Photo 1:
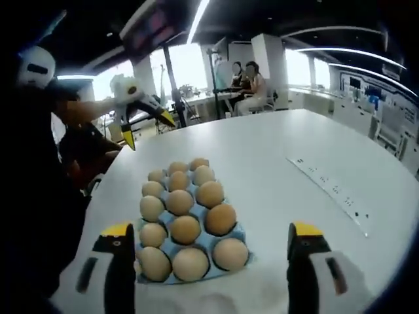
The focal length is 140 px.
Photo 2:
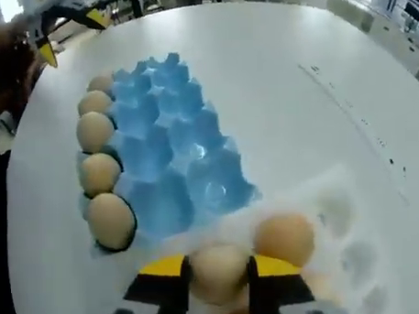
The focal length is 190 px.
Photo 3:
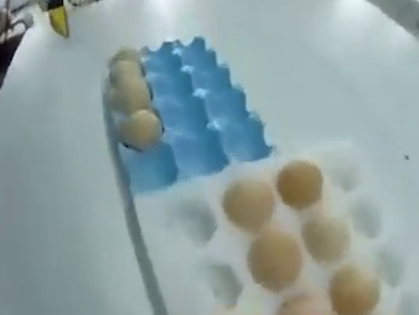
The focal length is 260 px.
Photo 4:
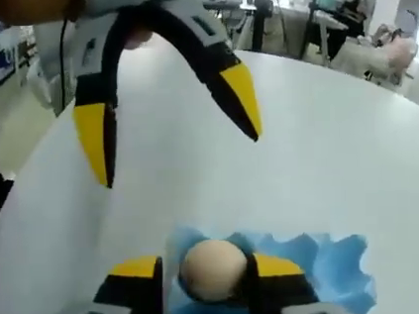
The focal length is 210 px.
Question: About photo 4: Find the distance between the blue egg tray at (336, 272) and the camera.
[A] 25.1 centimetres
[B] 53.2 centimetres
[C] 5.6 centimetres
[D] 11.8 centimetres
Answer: D

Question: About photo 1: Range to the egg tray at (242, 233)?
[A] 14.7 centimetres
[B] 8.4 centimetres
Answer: A

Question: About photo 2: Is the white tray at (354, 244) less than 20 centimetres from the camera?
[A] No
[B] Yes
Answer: B

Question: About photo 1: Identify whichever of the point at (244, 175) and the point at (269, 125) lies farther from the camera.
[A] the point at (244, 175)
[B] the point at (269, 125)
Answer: B

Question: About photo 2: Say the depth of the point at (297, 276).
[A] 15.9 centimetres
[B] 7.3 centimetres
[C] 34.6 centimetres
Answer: B

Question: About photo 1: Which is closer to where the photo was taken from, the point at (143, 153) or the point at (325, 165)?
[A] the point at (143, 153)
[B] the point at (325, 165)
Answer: B

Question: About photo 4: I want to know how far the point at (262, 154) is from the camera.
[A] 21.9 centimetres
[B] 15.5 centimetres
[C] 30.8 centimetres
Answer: A

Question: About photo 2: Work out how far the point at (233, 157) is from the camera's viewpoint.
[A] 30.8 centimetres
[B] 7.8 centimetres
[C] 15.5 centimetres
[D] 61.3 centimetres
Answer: C

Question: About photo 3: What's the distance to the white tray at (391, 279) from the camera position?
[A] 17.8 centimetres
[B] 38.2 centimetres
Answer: A

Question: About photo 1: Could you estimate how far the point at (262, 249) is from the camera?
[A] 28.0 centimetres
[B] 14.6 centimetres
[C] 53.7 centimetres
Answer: B

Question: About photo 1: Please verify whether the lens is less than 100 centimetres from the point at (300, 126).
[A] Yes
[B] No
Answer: A

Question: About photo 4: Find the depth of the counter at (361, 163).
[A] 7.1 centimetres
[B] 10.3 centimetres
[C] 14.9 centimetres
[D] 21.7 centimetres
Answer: D

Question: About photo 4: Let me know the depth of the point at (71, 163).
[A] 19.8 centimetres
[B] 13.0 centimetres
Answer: A

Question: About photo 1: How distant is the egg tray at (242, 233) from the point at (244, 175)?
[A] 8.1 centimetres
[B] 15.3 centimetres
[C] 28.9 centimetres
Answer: B

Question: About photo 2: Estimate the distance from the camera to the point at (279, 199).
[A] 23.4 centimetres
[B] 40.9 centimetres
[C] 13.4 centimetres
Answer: C

